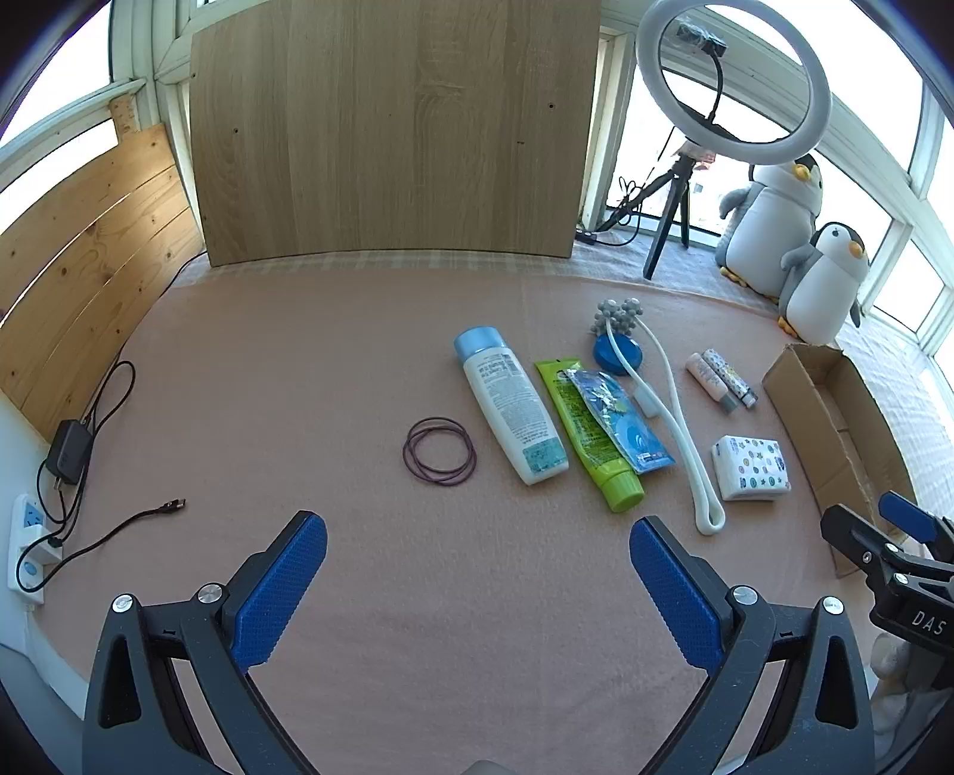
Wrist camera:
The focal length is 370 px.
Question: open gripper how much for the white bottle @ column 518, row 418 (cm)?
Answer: Maybe 4.4 cm.

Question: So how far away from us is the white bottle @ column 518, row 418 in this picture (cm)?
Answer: Close to 26.9 cm.

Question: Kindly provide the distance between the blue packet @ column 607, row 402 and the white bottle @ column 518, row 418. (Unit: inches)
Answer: It comes to 3.2 in.

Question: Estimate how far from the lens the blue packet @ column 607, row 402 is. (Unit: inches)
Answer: It's about 11.4 in away.

